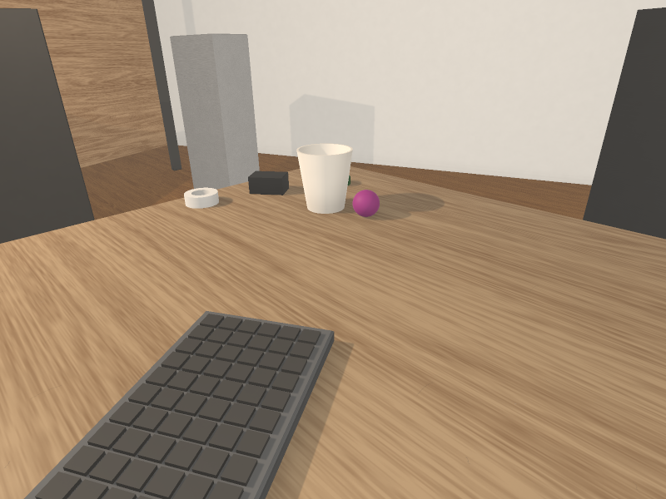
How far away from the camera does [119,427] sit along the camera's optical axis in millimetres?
280

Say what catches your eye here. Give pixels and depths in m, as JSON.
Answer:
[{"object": "cup", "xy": [325, 175], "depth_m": 0.649}, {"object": "ball", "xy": [365, 203], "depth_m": 0.643}, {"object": "box", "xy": [268, 183], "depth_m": 0.768}]

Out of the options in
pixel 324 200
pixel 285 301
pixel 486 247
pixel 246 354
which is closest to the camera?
pixel 246 354

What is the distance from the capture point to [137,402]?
0.990ft

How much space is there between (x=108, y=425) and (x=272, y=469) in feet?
0.383

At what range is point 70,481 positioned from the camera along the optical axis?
0.245m

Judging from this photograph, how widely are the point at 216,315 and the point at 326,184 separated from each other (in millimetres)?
324

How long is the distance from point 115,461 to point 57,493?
3.1 centimetres

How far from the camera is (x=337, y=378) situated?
343 mm

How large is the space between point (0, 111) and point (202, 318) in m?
2.058

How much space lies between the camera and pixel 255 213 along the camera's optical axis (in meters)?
0.691

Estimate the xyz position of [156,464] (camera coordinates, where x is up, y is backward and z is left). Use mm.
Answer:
(-131, -258, 108)

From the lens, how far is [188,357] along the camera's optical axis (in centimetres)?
34.4

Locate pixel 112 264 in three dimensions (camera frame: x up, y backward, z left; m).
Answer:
(-0.019, -0.530, 0.277)

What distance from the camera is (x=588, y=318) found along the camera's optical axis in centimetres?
41.4

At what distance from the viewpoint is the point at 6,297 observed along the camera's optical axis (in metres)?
0.462

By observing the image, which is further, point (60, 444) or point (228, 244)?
point (228, 244)

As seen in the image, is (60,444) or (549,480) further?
(60,444)
